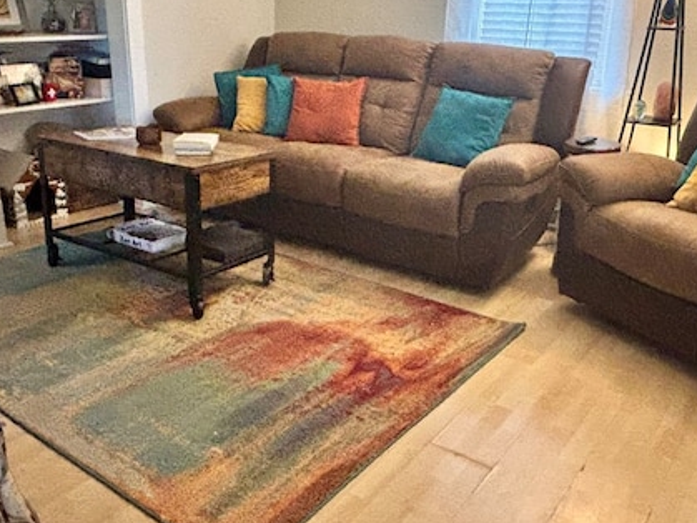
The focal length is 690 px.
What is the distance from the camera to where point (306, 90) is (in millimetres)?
3573

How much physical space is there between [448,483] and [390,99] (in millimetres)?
2227

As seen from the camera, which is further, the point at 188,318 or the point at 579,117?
the point at 579,117

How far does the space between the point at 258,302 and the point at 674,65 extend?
7.01 ft

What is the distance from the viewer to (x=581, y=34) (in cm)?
332

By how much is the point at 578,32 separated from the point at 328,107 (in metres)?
1.29

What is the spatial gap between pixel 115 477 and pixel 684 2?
297 centimetres

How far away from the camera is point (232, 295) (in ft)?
9.19

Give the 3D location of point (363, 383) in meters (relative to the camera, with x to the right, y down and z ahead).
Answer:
(0.05, 0.38, 2.18)

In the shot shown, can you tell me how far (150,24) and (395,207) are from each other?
1948mm

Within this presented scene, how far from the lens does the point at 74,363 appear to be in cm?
226

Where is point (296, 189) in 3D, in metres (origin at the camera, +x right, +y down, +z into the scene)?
(-0.24, -0.34, 3.19)

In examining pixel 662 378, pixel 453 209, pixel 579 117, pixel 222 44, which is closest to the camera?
pixel 662 378

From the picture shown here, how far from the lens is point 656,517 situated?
166cm

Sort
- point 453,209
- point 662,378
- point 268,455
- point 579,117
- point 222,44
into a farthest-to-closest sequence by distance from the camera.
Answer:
point 222,44, point 579,117, point 453,209, point 662,378, point 268,455

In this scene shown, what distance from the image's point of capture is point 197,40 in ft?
13.4

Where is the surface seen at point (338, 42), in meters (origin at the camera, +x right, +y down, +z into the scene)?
(-0.06, -1.22, 3.77)

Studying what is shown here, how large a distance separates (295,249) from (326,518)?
185 centimetres

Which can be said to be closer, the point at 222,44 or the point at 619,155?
the point at 619,155

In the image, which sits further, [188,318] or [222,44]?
[222,44]

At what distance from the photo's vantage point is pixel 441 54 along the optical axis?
3.43m

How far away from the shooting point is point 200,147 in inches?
102

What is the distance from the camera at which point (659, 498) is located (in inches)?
67.8
